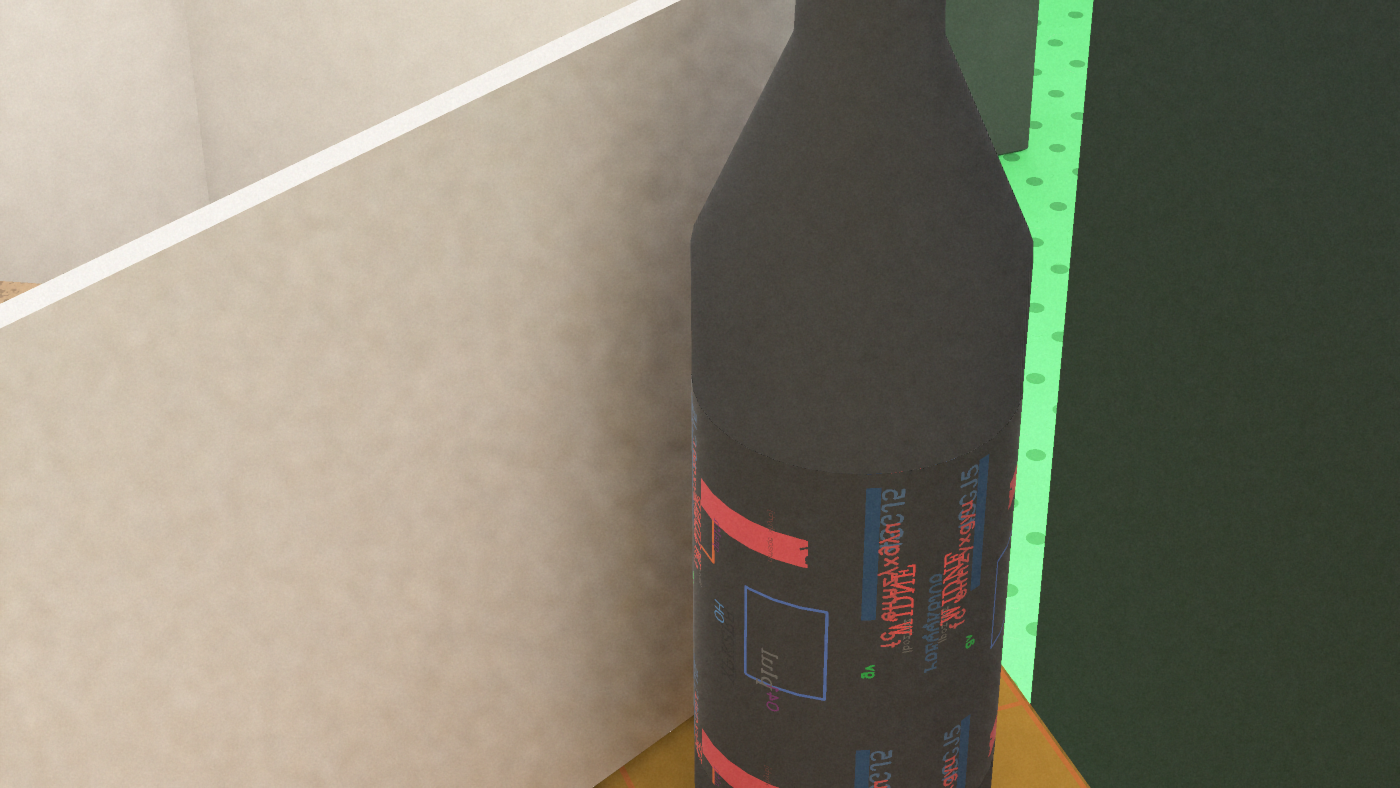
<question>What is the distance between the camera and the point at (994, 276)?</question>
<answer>56.3 centimeters from the camera.</answer>
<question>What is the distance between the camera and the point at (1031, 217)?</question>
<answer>217.6 centimeters from the camera.</answer>
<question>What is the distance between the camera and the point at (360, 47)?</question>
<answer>76.9 centimeters from the camera.</answer>
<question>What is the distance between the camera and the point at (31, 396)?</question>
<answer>50.6 centimeters from the camera.</answer>
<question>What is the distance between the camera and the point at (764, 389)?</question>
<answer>57.0 centimeters from the camera.</answer>
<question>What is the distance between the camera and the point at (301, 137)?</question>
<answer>81.2 centimeters from the camera.</answer>
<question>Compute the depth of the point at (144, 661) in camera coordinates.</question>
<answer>55.9 centimeters or so.</answer>
